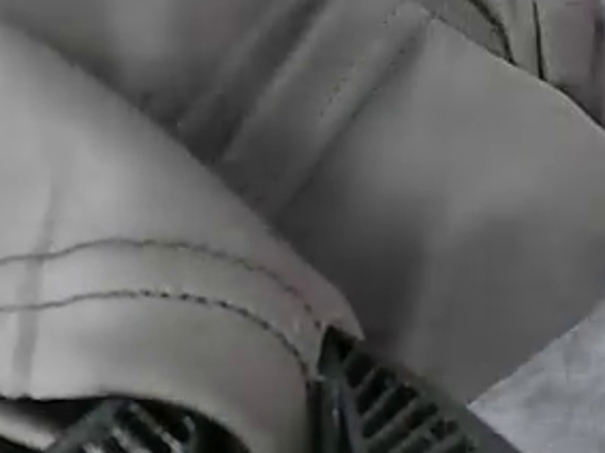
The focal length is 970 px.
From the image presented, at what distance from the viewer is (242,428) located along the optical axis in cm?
11.2

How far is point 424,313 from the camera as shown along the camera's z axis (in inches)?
7.62

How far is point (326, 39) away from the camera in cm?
18.8

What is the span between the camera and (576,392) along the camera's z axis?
0.209 meters

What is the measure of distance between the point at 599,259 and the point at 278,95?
0.072m

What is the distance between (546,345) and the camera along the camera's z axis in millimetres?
199

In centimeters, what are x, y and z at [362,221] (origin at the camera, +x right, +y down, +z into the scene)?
(1.2, -0.1, 19.2)

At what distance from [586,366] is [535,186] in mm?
46

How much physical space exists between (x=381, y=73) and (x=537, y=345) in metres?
0.064

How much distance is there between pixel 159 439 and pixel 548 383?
125 millimetres

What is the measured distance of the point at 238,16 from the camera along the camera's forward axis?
192 mm

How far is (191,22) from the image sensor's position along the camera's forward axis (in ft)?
0.626

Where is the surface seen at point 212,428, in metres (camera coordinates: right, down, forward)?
(-0.010, 0.023, 0.112)

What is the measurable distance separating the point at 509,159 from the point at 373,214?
2.9 cm

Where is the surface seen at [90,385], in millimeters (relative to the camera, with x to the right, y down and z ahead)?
(-25, 19, 117)

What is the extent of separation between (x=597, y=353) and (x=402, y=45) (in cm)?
7.9

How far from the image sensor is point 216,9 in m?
0.191

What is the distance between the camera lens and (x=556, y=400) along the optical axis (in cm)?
20.9
